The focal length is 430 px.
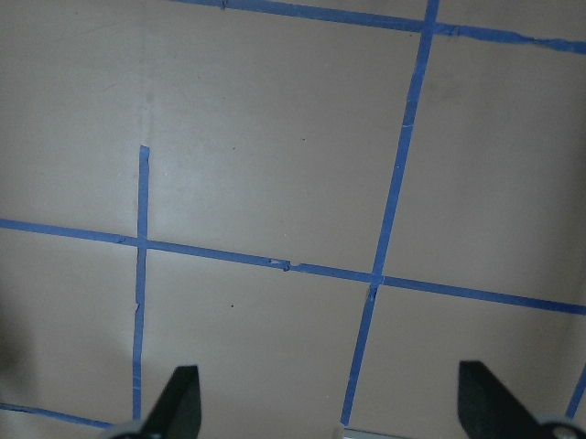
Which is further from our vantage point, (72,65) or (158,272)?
(158,272)

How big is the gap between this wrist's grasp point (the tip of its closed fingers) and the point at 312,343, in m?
0.312

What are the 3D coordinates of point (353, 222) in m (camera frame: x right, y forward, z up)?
(0.058, 0.421, -0.003)

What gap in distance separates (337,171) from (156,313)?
251mm

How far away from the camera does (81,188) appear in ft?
1.422

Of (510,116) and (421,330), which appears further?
(421,330)

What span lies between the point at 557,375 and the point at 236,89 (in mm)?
442

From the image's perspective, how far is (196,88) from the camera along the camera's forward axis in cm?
39.7

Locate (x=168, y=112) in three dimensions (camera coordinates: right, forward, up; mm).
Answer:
(-121, 405, 102)

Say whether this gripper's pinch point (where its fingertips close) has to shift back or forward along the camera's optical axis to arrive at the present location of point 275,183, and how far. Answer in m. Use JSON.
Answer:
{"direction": "forward", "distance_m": 0.256}

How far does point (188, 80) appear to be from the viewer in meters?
0.395

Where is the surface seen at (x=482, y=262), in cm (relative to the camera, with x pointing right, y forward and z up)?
(18.6, 42.1, -4.2)

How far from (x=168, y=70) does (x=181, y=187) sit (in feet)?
0.360

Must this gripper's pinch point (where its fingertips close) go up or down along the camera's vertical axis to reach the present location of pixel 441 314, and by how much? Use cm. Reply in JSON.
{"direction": "down", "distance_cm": 4.0}

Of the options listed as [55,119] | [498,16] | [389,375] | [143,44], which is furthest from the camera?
[389,375]

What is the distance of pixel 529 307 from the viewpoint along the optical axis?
43.1 cm

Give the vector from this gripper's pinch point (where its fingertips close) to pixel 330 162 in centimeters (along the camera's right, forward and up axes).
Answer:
(2.3, 24.6, 11.2)

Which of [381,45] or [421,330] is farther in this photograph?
[421,330]

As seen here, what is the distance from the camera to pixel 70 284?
46.6cm

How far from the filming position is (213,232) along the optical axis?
0.436 meters

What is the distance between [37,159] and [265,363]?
1.048 ft

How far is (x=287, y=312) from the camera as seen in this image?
17.88 inches

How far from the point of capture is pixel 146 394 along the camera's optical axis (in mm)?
500

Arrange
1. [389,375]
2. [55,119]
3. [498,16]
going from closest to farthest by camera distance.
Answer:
[498,16] → [55,119] → [389,375]

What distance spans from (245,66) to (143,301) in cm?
27.0

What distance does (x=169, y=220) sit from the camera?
436mm

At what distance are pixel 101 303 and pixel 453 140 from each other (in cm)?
40.3
